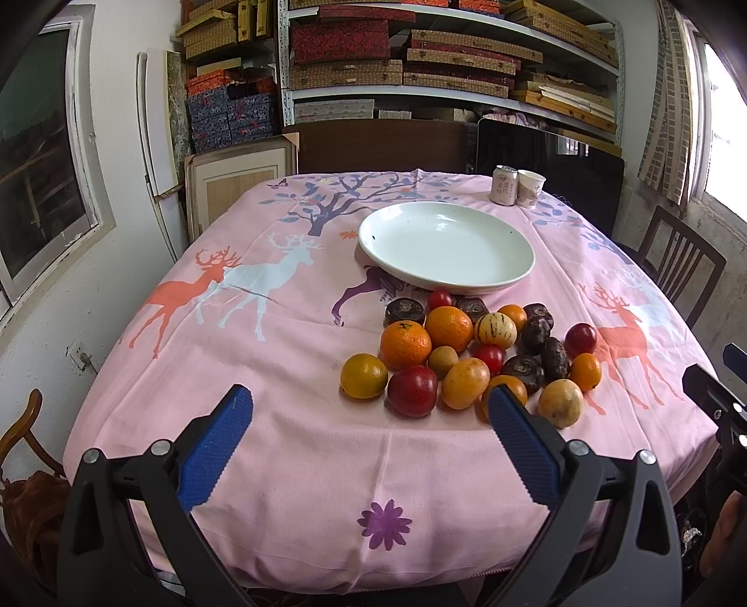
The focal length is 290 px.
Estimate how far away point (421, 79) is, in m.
1.023
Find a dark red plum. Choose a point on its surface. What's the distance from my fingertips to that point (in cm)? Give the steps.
Where the fingertips would meet: at (368, 382), depth ~ 13.1 cm
Dark red plum: at (412, 390), depth ~ 20.5 cm
Forward = object depth - fingertip depth = 20.5 - 13.1 = 7.4 cm
Right of the fingertips ~ 3.2 cm
Down from the fingertips ~ 2.7 cm
Straight-line distance = sqrt(forward**2 + right**2 + down**2) = sqrt(7.4**2 + 3.2**2 + 2.7**2) = 8.5 cm
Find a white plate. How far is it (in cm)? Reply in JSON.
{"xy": [446, 248], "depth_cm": 42.0}
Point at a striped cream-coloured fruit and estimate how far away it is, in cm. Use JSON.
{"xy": [495, 329], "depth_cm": 23.9}
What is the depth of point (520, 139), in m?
1.069
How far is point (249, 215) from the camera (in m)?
0.547
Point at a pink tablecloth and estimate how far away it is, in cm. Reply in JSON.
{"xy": [280, 374], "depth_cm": 24.7}
